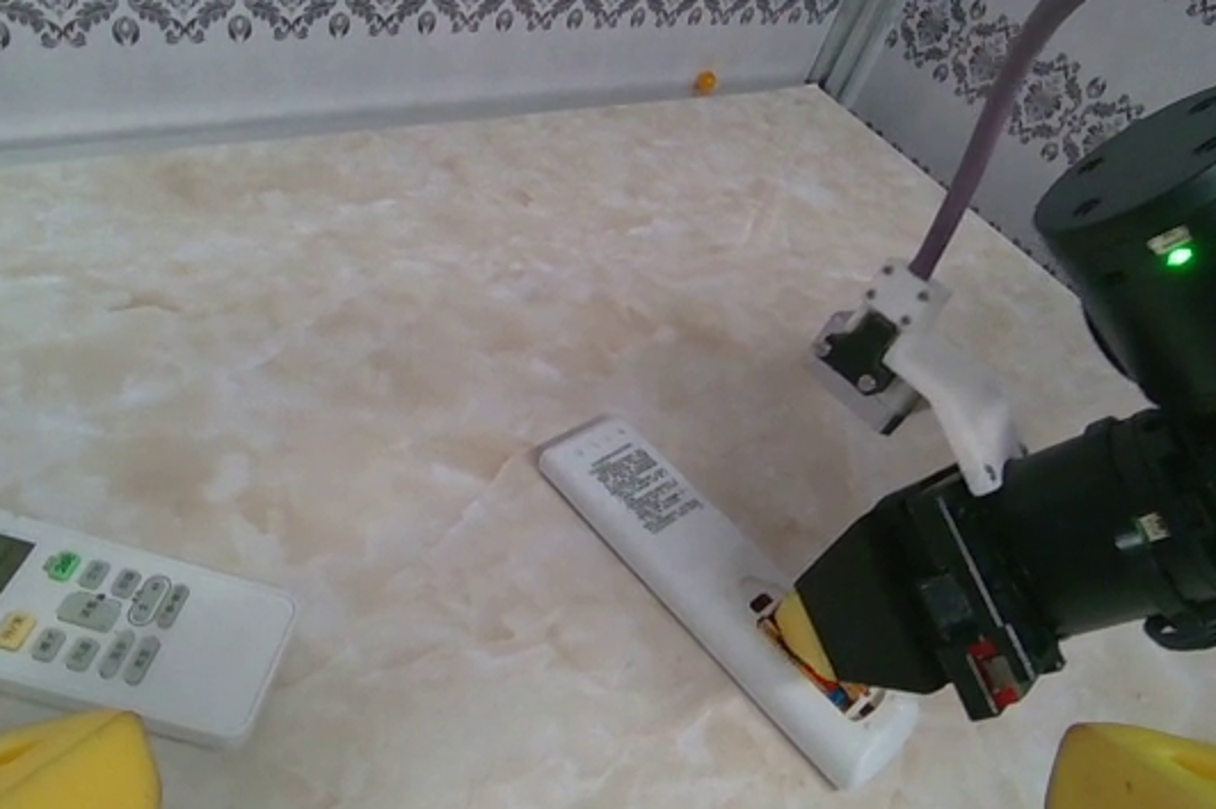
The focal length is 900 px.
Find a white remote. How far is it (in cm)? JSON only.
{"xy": [28, 609], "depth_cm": 28.2}
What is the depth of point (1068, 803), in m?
0.091
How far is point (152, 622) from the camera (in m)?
0.290
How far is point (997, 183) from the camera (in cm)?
75.8
